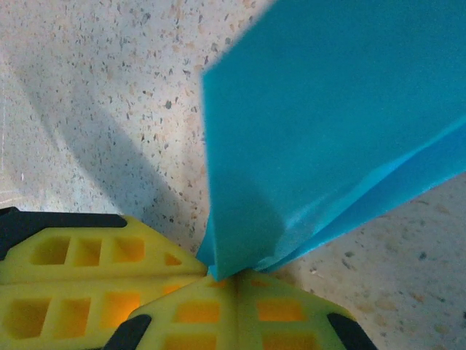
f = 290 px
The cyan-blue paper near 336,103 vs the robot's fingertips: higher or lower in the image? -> higher
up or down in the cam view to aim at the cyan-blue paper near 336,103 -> up
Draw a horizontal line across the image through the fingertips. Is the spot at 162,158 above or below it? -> above
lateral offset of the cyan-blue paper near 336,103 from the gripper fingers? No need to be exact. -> right by 0.02m
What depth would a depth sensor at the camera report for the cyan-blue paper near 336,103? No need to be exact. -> 0.07m
